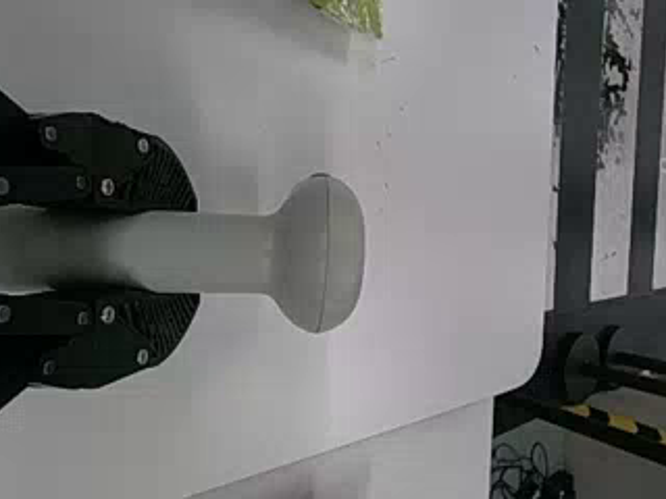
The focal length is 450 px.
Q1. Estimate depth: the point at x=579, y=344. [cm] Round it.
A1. The point at x=579, y=344 sits about 197 centimeters away.

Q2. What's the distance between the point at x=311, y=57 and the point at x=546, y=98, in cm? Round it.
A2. Looks like 27 centimeters.

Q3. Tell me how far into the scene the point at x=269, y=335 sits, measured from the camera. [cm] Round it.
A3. Estimated at 28 centimeters.

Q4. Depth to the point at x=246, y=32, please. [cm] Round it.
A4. Roughly 25 centimeters.

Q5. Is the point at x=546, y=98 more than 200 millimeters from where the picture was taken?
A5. yes

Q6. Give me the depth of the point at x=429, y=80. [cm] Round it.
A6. Approximately 34 centimeters.

